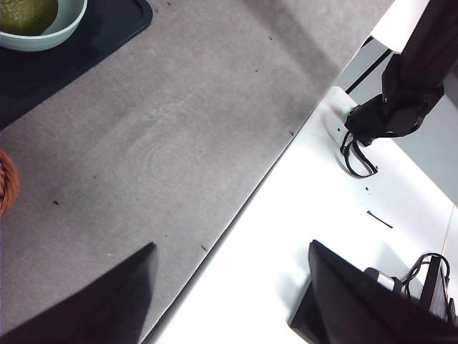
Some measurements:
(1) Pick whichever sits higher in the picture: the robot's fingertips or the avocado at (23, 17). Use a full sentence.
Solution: The avocado at (23, 17) is higher in the picture.
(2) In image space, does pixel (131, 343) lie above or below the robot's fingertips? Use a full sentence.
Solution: In the image, pixel (131, 343) is below the robot's fingertips.
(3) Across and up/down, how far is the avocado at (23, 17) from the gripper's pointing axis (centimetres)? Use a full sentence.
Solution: Move the gripper 20.8 cm to the left and 10.2 cm up.
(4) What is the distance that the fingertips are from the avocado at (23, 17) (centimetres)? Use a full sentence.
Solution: Right now, the avocado at (23, 17) is 33.8 cm from the gripper tips.
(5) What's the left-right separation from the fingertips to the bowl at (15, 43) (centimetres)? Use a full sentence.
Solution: Taken left-right from the claw, the bowl at (15, 43) is located 21.0 cm to the left.
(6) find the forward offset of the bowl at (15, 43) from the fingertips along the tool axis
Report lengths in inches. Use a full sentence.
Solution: Along the gripper's pointing direction, the bowl at (15, 43) lies ahead of the fingertips by 9.0 in.
